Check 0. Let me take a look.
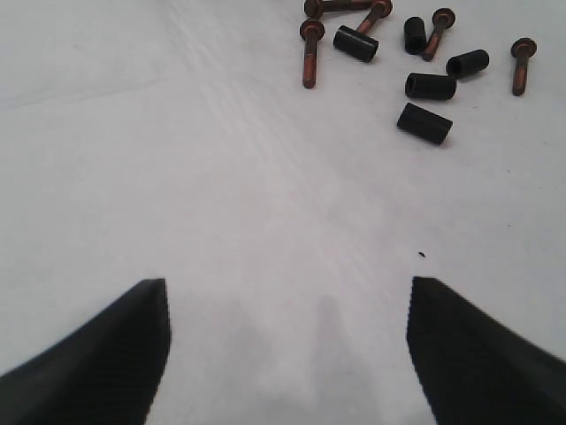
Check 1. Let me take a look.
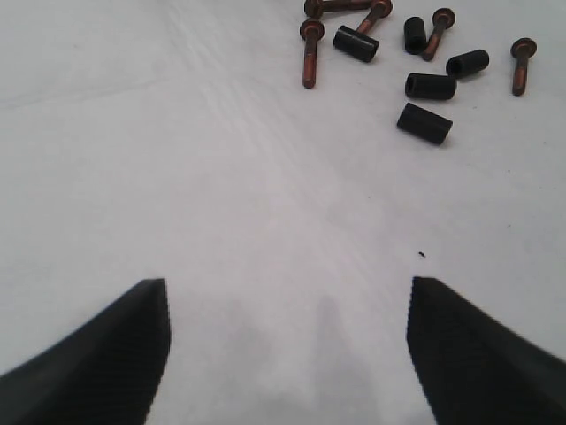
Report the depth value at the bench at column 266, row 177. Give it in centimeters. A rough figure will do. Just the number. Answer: 27
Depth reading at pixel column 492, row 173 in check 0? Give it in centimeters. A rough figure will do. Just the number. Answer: 30
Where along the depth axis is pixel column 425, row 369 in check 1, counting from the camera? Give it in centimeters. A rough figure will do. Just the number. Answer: 11
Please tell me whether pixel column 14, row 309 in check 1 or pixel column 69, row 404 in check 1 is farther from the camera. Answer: pixel column 14, row 309 in check 1
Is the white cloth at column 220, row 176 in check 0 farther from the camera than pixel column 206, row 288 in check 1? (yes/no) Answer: yes
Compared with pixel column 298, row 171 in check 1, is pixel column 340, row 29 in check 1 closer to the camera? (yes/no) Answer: no
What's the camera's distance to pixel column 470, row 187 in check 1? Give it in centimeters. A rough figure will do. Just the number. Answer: 29
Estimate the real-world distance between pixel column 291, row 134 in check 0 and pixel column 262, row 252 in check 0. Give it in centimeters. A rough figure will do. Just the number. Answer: 10
